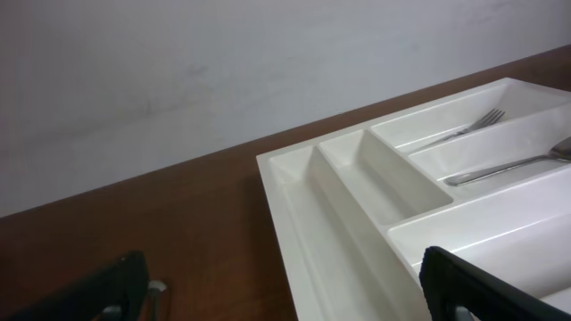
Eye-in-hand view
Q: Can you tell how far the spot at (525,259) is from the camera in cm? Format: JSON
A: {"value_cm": 26.2}
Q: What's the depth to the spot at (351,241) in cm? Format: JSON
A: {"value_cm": 32.1}
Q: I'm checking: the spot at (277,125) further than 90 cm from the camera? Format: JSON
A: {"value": false}
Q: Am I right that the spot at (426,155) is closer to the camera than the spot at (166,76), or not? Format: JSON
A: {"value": true}
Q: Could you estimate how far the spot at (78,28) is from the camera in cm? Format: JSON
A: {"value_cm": 47.4}
